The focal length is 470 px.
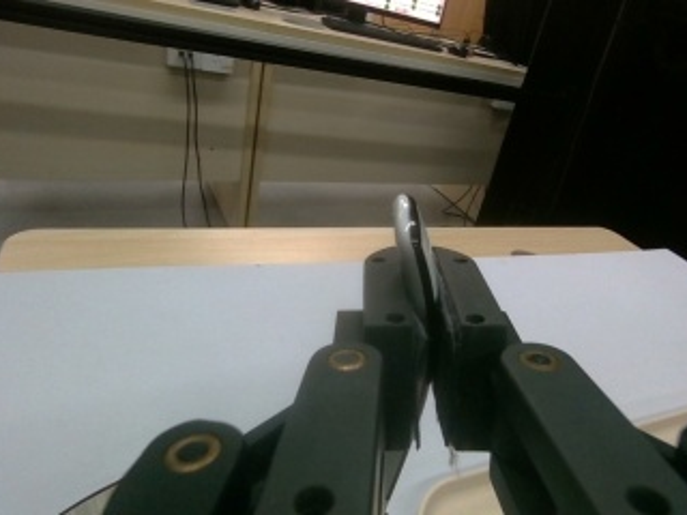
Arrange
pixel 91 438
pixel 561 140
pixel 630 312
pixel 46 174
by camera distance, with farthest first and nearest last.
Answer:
pixel 561 140
pixel 46 174
pixel 630 312
pixel 91 438

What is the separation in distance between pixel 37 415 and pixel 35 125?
1144 millimetres

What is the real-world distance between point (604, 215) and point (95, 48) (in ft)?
4.654

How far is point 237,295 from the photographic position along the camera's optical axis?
370 millimetres

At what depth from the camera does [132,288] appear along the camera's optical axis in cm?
35.2

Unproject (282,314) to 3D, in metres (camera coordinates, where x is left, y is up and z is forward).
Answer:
(0.046, -0.044, 0.360)

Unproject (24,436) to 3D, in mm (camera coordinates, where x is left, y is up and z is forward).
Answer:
(160, -91, 244)

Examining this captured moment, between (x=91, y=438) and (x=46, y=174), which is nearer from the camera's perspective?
(x=91, y=438)

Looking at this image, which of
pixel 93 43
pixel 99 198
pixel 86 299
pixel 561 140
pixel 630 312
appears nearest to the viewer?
pixel 86 299

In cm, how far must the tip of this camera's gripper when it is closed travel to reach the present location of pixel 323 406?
5.5

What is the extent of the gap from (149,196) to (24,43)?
53.0cm

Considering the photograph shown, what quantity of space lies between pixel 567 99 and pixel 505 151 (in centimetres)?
21.8

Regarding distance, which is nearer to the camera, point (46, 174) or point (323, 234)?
point (323, 234)

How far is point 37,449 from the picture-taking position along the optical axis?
0.239m

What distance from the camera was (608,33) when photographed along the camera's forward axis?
1.188m

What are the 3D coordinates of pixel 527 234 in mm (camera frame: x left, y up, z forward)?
(-256, 31, 633)

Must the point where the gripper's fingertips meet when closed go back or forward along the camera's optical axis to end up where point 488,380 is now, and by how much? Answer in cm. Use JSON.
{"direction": "back", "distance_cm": 3.5}

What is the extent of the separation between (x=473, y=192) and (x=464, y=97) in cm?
47.0

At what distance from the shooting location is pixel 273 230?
0.503m

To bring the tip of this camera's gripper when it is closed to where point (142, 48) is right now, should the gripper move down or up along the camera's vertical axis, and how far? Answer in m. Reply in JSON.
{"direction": "up", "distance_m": 0.513}

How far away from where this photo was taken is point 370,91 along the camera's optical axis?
1.483m

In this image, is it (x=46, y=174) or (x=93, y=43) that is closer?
(x=93, y=43)

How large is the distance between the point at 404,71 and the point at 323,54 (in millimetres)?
202

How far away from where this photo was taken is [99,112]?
1193mm

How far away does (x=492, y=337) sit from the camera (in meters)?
0.077

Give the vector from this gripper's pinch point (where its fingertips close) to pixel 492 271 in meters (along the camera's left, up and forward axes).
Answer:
(-0.141, -0.007, 0.369)

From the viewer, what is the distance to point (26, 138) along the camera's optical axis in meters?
1.165
